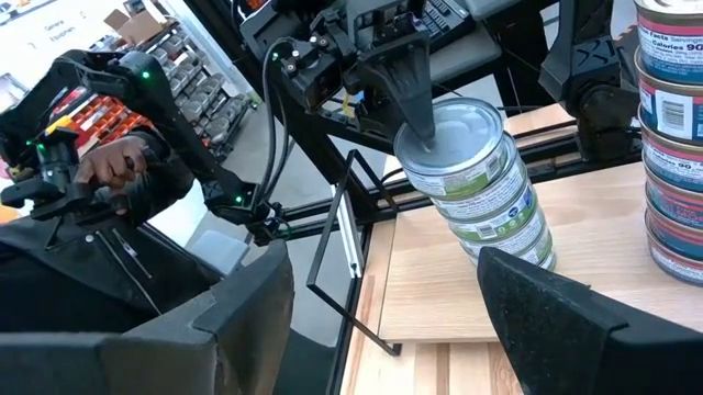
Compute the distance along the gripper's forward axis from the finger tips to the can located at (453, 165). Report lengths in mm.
158 mm

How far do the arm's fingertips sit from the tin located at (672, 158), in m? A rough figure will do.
0.21 m

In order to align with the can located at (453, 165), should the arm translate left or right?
right

